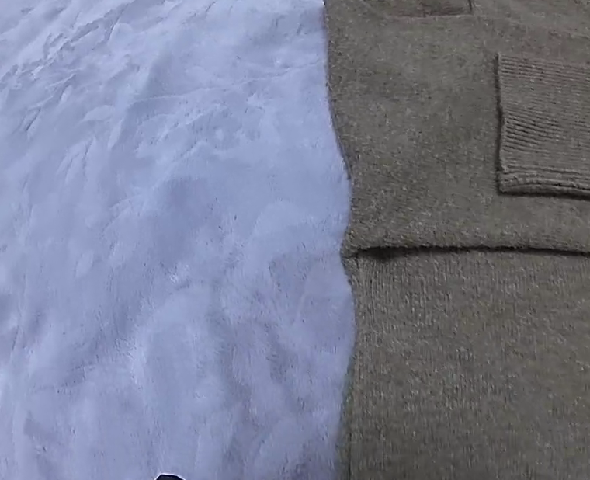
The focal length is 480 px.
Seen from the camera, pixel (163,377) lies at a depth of 7.7 inches.
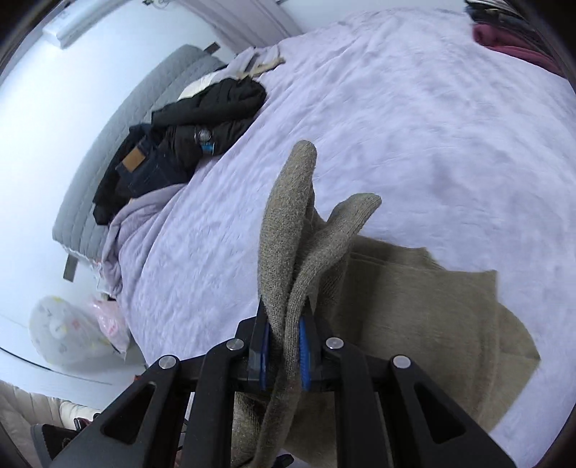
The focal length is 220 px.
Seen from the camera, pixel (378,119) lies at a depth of 12.8 inches.
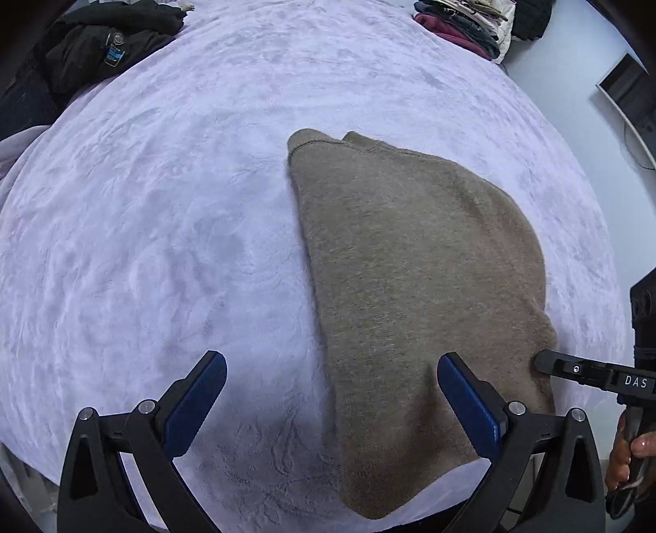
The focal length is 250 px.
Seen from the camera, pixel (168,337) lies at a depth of 6.2 inches.
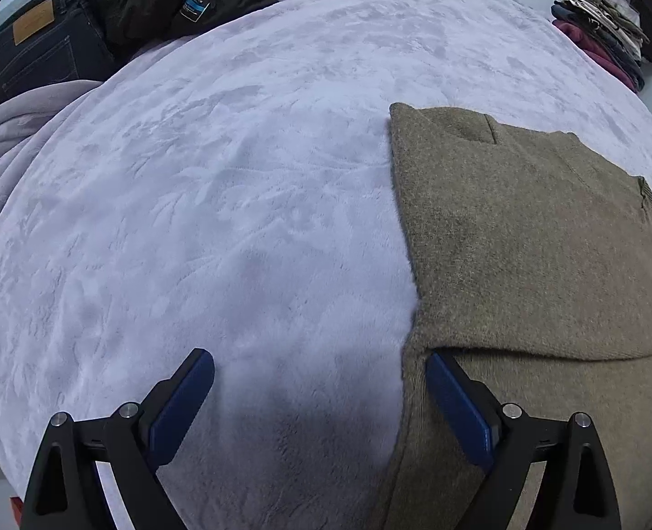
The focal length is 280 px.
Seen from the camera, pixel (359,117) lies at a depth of 7.2 inches.
